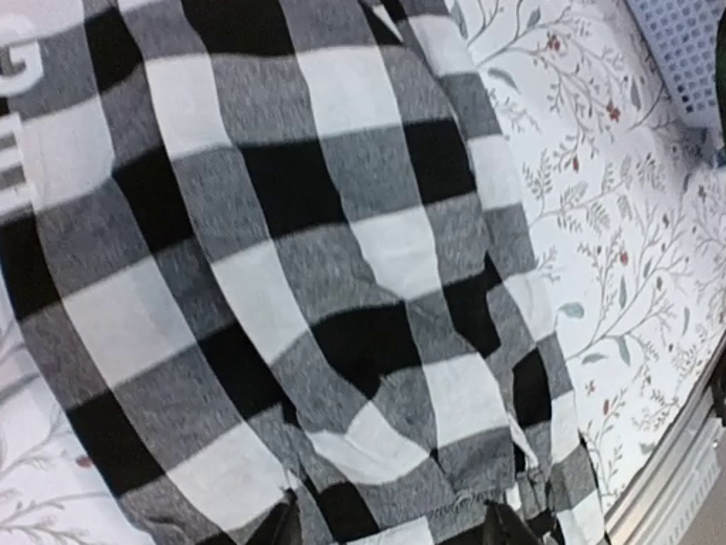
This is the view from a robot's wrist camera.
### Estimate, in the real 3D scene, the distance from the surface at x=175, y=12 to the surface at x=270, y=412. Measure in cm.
approximately 15.8 centimeters

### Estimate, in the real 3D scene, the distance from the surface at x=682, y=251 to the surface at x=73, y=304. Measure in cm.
approximately 44.0 centimeters

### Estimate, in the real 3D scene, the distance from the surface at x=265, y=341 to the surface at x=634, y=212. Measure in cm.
approximately 29.9 centimeters

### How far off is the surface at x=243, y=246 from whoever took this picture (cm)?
approximately 16.0 centimeters

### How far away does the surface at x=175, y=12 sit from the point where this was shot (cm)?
approximately 15.7 centimeters

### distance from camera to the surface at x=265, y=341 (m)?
approximately 0.169 meters

